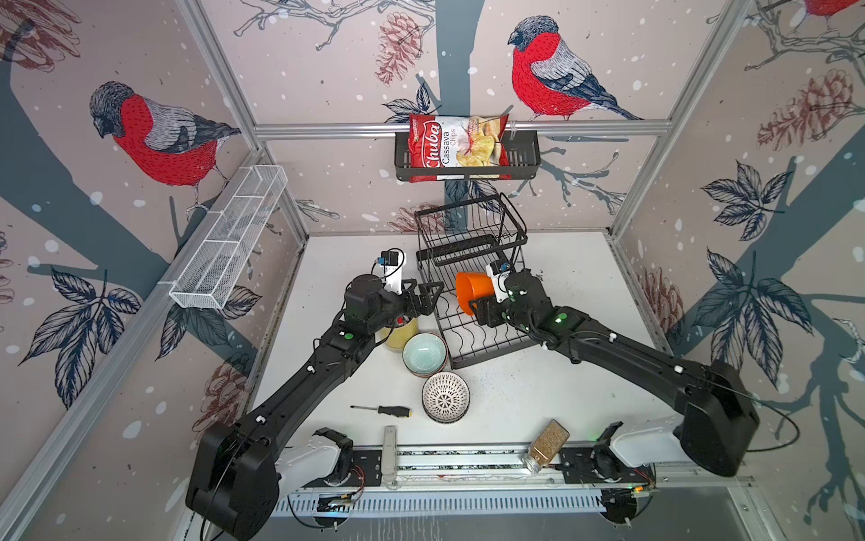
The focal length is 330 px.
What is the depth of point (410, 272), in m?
1.12
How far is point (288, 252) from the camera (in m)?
1.19
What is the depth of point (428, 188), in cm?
113.7
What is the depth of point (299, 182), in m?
1.10
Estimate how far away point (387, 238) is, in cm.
125.2
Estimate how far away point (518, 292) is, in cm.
61.8
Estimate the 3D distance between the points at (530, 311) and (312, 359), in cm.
39.3
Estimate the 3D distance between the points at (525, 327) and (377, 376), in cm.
44.9
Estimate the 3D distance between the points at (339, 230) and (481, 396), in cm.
79.9
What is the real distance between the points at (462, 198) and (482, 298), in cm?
53.5
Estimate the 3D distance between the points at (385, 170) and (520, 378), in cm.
76.0
